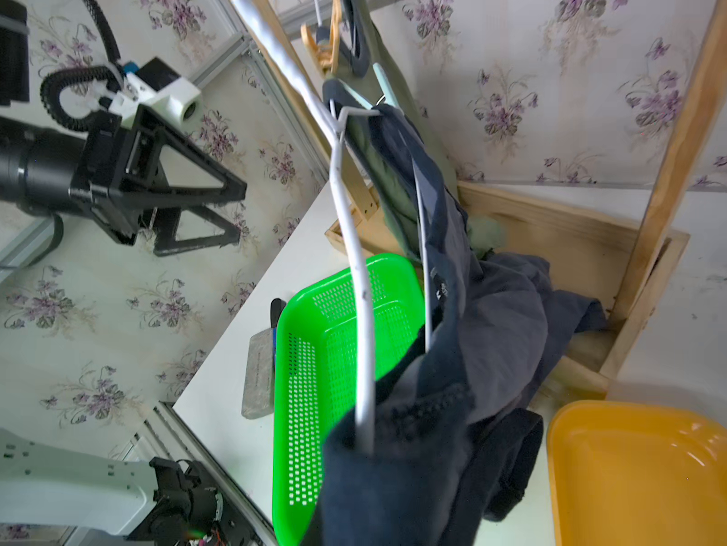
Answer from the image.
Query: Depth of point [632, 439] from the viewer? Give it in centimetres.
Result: 35.7
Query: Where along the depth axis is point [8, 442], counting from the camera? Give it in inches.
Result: 11.8
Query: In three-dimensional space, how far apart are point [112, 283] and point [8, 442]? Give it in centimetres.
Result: 37.6
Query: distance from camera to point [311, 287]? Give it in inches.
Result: 22.6
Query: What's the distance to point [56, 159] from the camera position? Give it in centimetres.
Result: 21.1
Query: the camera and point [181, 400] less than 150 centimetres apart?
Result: yes
